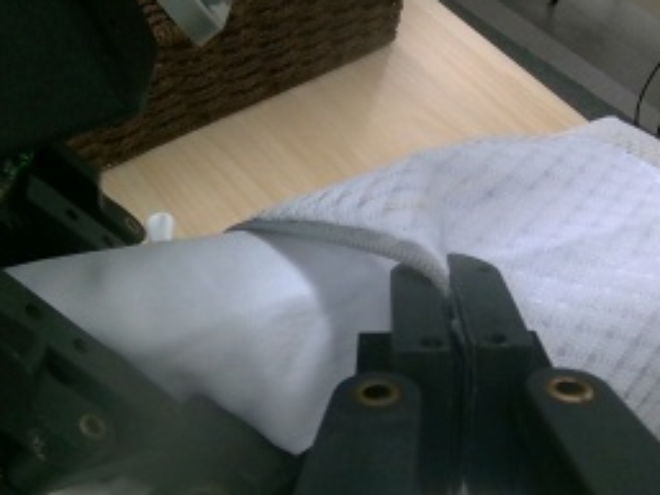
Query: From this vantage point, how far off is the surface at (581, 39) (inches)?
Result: 60.7in
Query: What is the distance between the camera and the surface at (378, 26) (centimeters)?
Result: 39.3cm
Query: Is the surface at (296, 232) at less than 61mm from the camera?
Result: No
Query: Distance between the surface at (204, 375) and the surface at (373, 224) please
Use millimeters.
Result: 50mm
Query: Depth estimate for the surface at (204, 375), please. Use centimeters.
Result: 12.5cm
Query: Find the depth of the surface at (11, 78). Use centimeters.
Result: 8.5cm
